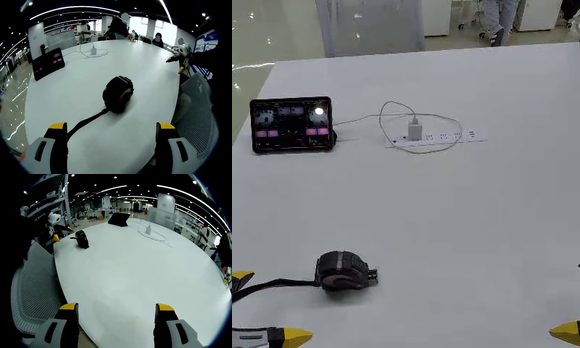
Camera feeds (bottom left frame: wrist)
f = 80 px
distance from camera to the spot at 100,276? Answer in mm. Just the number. 237
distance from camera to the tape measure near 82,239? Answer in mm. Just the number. 352
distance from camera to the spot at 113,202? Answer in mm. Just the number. 4134
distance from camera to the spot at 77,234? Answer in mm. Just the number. 352
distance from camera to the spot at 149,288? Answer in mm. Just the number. 206
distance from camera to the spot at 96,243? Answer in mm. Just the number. 386
